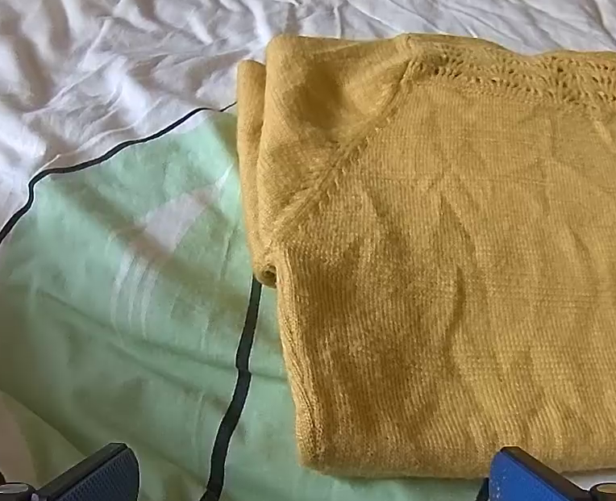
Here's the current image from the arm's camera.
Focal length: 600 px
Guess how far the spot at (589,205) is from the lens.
Around 0.223 m
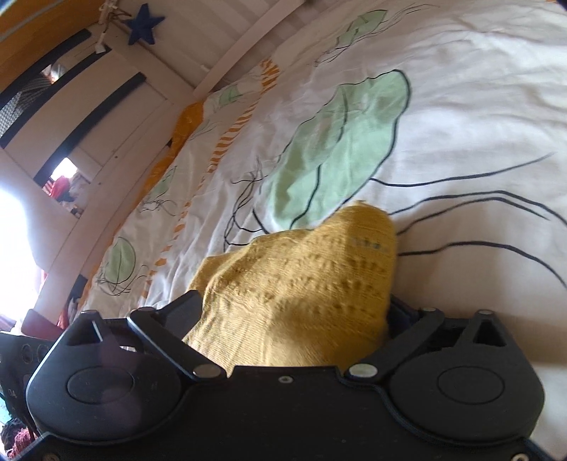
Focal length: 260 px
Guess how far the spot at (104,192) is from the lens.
Around 0.841 m
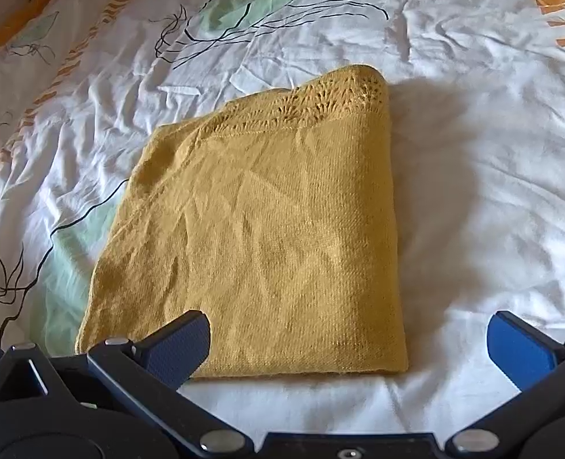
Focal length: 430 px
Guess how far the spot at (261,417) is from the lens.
Around 0.188 m
